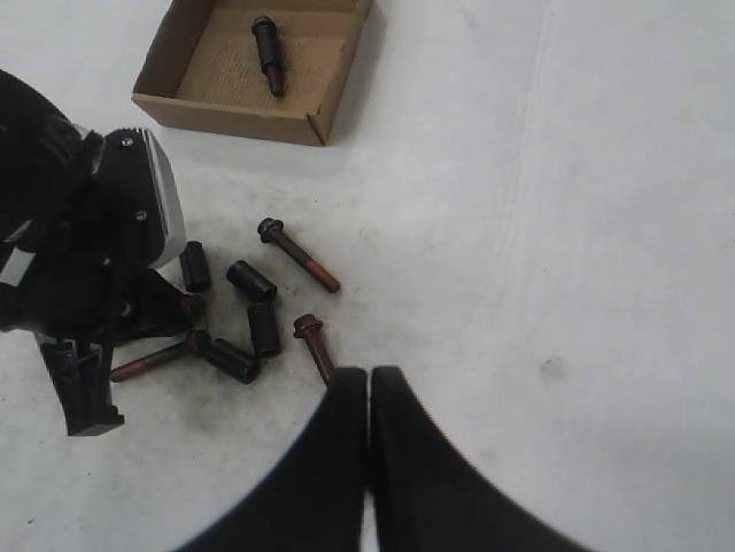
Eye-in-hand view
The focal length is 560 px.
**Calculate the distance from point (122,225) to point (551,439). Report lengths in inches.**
10.1 inches

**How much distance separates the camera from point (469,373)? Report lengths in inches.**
13.7 inches

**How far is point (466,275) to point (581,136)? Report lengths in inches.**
5.0 inches

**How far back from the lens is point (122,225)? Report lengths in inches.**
10.4 inches

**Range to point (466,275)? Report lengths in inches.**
14.7 inches

